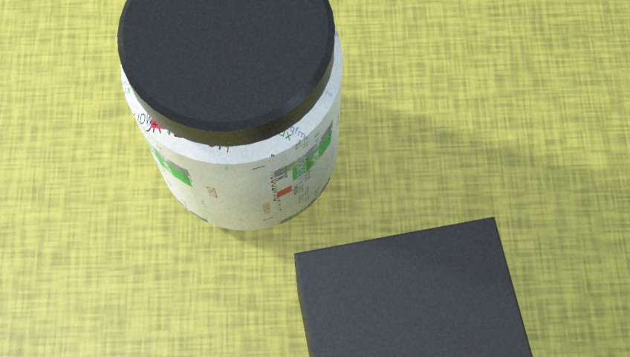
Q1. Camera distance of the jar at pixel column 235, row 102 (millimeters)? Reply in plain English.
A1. The camera is separated from the jar at pixel column 235, row 102 by 241 mm.

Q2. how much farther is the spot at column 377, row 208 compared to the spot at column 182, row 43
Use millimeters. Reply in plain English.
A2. Relative to the spot at column 182, row 43, the spot at column 377, row 208 is further back by 82 mm.

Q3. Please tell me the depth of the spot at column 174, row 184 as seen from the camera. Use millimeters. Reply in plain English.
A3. The estimated depth of the spot at column 174, row 184 from the camera is 300 mm.

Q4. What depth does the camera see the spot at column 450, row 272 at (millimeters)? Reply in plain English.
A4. The depth of the spot at column 450, row 272 is 262 mm.

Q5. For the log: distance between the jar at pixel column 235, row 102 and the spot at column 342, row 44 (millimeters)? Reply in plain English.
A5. The actual distance between the jar at pixel column 235, row 102 and the spot at column 342, row 44 is close to 123 mm.

